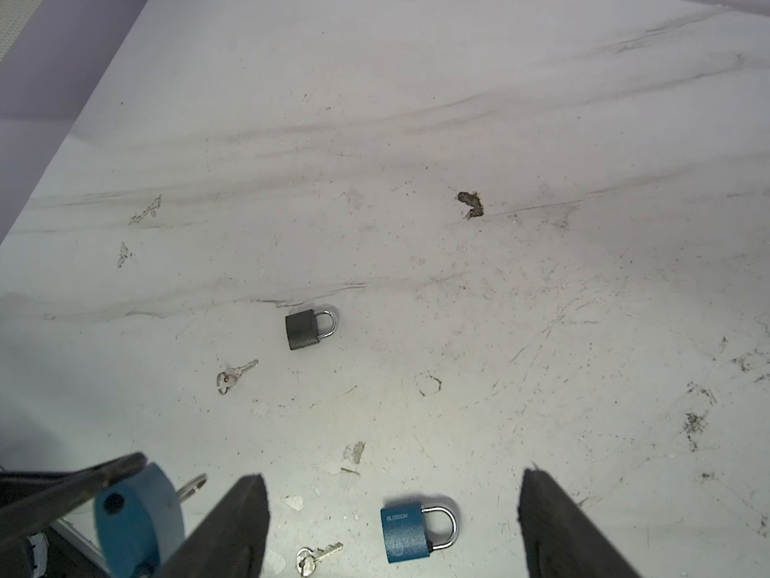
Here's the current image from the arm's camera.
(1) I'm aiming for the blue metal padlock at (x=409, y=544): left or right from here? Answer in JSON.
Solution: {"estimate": "right"}
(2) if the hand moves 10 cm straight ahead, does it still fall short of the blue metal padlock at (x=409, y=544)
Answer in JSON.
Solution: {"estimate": true}
